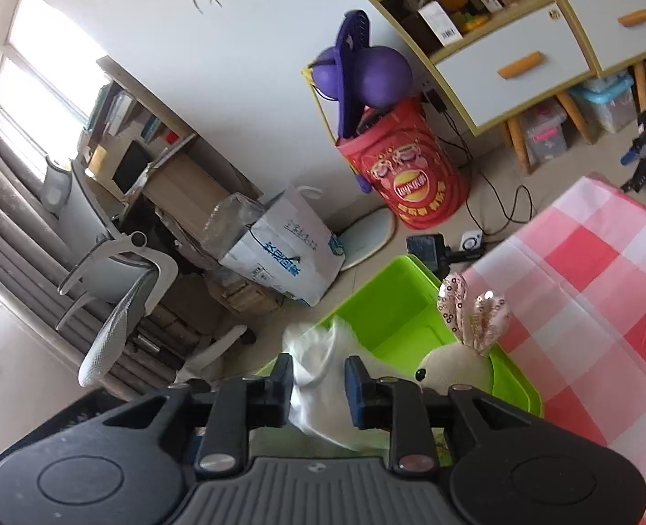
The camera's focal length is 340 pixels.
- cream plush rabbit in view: Yes
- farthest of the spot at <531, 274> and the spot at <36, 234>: The spot at <36, 234>
